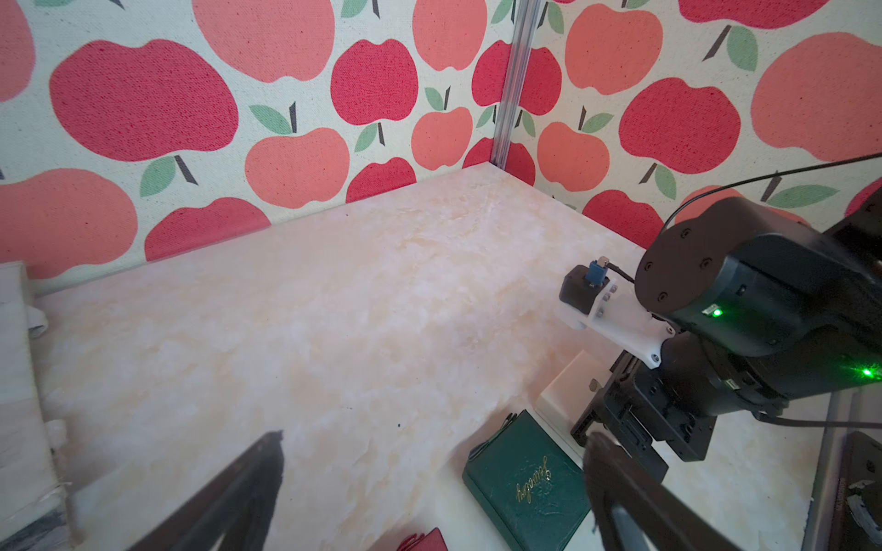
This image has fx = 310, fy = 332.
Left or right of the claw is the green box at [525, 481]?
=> right
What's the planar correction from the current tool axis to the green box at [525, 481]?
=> right by 7.7 cm, down by 18.2 cm
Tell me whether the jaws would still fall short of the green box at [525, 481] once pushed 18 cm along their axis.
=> no
